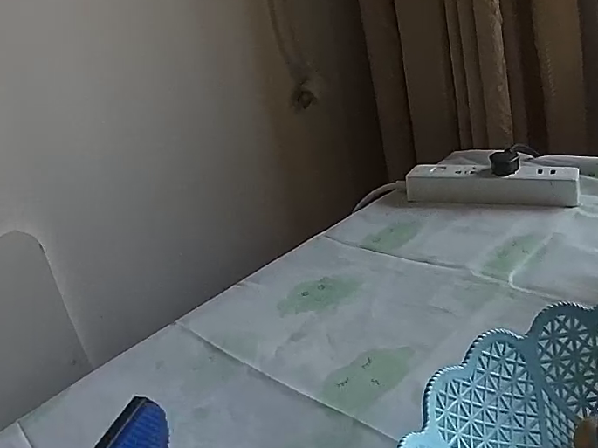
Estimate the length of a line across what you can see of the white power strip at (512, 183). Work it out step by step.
Physical span ≈ 18.5 cm
Endpoints: (406, 180), (579, 185)
Span in the image = √((579 - 406)² + (185 - 180)²) = 173 px
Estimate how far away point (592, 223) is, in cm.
48.3
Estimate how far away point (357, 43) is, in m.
0.899
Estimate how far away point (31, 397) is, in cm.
56.9
